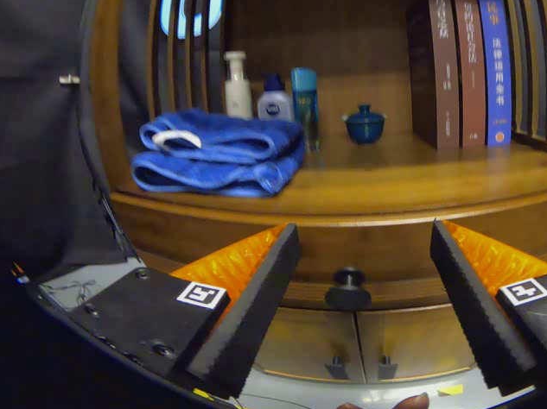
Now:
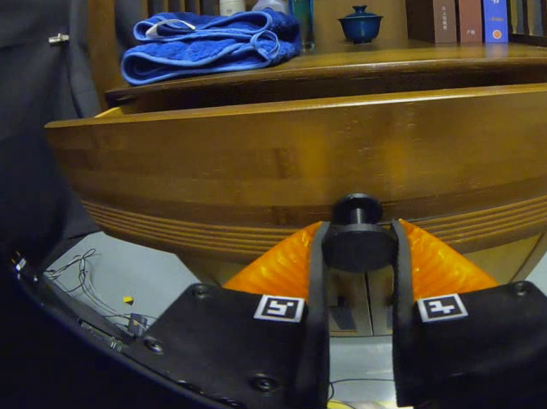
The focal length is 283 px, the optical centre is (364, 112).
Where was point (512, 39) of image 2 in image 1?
[514, 140]
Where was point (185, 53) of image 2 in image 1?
[192, 172]
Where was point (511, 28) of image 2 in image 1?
[514, 126]
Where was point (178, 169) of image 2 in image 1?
hidden
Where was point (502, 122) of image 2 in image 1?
hidden
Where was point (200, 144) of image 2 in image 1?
hidden
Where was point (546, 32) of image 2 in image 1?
out of view
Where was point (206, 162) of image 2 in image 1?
hidden
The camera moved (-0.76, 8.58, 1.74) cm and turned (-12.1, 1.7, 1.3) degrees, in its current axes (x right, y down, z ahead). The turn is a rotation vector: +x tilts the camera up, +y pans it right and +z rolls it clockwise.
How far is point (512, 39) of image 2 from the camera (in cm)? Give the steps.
Same point in image 1: (514, 140)
Lens distortion: too large to triangulate
Depth by eye: about 39.2 cm
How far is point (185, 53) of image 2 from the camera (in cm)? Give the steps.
Same point in image 1: (192, 172)
Lens distortion: too large to triangulate
Depth by eye: about 22.5 cm
